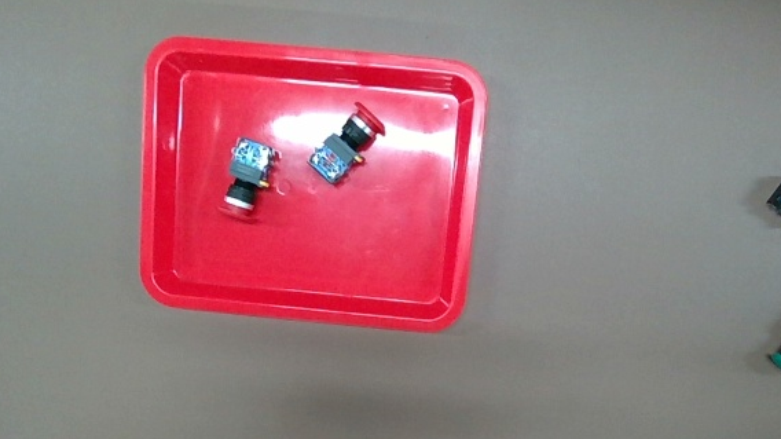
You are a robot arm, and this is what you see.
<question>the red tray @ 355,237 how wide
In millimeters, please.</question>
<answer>approximately 332 millimeters</answer>
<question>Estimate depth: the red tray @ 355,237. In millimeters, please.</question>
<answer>approximately 558 millimeters</answer>
